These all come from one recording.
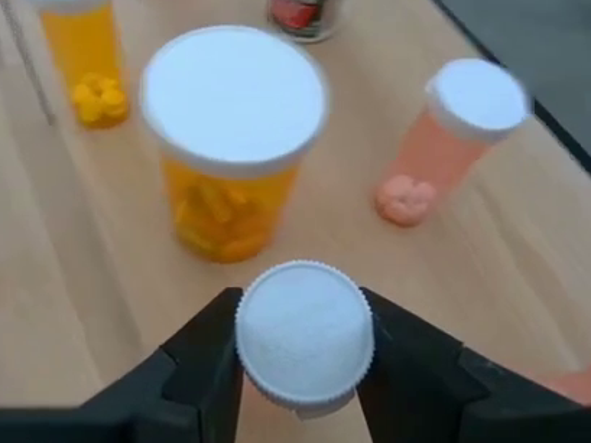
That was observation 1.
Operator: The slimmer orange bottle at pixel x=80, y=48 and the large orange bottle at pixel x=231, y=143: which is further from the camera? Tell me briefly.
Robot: The slimmer orange bottle is further.
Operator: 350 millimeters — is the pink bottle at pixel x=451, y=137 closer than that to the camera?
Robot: yes
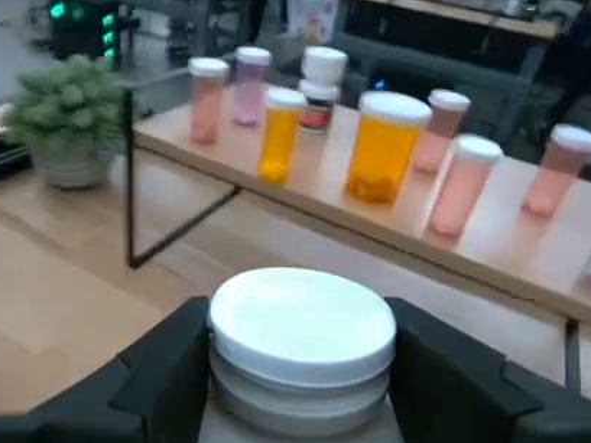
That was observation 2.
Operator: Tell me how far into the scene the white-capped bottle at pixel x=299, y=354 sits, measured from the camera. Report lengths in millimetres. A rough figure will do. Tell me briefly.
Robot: The depth is 84 millimeters.
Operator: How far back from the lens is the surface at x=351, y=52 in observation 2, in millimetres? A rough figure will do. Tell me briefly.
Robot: The camera is 3206 millimeters from the surface at x=351, y=52 in observation 2.
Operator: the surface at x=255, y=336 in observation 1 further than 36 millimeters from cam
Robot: yes
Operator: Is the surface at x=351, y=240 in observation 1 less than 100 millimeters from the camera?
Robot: no
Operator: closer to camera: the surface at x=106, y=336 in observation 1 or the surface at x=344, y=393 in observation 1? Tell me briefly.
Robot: The surface at x=344, y=393 in observation 1 is in front.
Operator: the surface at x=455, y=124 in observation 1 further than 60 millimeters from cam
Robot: yes
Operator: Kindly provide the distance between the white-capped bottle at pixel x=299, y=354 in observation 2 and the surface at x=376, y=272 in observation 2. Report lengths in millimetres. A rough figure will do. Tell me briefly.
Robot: roughly 444 millimeters
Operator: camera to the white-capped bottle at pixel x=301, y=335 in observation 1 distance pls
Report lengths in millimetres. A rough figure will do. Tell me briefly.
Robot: I'd estimate 87 millimeters.
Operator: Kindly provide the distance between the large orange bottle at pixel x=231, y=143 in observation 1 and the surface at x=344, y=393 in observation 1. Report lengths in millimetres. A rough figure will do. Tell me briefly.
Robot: approx 58 millimeters
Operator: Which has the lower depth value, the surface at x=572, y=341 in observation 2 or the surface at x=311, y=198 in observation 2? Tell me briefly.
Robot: The surface at x=311, y=198 in observation 2 is closer to the camera.
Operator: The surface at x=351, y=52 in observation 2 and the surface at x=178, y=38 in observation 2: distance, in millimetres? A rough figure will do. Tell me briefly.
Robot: Just about 1370 millimeters.
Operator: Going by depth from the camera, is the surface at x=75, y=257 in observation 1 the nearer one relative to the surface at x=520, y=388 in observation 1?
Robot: no
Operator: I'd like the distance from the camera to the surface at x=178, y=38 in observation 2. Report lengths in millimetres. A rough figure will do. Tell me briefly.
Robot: Estimated at 3616 millimeters.
